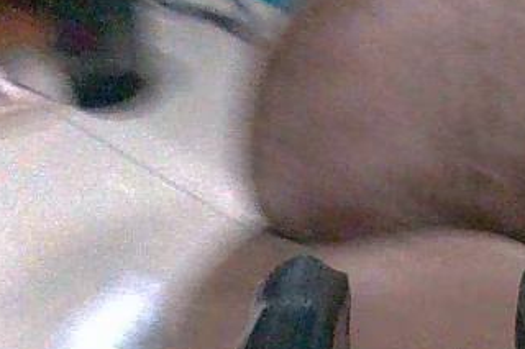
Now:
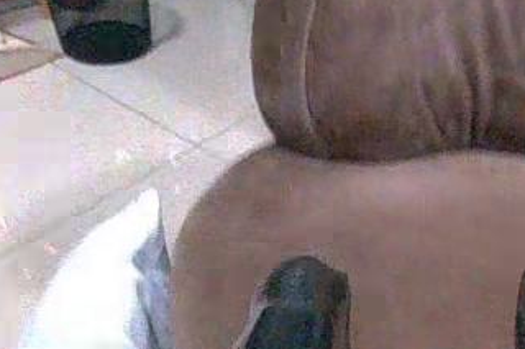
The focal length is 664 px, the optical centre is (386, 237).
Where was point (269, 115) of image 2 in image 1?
[261, 192]
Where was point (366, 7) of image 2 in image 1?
[346, 107]
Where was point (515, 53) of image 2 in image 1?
[485, 143]
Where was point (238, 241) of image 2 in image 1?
[226, 322]
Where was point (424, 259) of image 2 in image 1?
[394, 343]
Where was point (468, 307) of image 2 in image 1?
out of view
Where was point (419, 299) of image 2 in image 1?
out of view
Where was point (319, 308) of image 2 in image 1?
on the gripper
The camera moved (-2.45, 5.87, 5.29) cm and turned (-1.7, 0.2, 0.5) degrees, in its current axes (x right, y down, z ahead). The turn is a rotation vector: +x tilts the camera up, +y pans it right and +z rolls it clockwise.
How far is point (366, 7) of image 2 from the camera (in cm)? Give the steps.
Same point in image 1: (346, 107)
Lens distortion: small
With the camera's turn undone = (346, 107) rotated by (1.7, -0.2, -0.5) degrees = (342, 87)
Shift in y = 87 − 7 = 80 px
Pixels from centre = 87 − 237 = -150 px
Depth = (focal length × move down − pixels from centre × move ahead) ÷ shift = (664 × 5.87 − (-150) × 5.29) ÷ 80 = (3897.68 − (-793.5)) ÷ 80 = 4691.18 ÷ 80 = 58.6 cm
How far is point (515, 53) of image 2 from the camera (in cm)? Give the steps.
Same point in image 1: (485, 143)
Lens distortion: small
With the camera's turn undone = (485, 143) rotated by (1.7, -0.2, -0.5) degrees = (482, 122)
Shift in y = 122 − 53 = 69 px
Pixels from centre = 122 − 237 = -115 px
Depth = (focal length × move down − pixels from centre × move ahead) ÷ shift = (664 × 5.87 − (-115) × 5.29) ÷ 69 = (3897.68 − (-608.35)) ÷ 69 = 4506.03 ÷ 69 = 65.3 cm
